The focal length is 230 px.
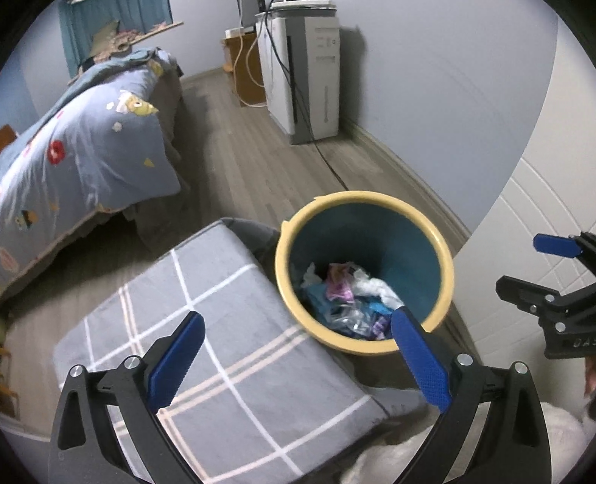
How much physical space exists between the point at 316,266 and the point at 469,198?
0.47 m

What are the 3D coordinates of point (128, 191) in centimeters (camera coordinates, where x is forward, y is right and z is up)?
(50.3, -46.3, 14.0)

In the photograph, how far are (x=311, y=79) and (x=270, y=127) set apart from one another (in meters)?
0.40

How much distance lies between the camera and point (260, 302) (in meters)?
0.31

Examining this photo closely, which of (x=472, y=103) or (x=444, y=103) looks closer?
(x=472, y=103)

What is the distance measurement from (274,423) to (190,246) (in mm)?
308

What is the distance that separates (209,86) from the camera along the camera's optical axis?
1840 mm

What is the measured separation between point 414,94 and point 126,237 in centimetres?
110.5

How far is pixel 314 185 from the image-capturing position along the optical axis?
791 millimetres

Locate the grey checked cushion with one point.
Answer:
(208, 338)

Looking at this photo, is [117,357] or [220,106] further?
[220,106]

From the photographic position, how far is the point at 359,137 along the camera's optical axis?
912 mm

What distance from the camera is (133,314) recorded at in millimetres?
308

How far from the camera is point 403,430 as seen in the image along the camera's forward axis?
0.34m

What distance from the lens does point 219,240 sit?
1.239ft

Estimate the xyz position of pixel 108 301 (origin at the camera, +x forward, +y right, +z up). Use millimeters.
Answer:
(318, -356, -109)

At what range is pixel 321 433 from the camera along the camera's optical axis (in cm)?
20.5

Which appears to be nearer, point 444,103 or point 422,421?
point 422,421
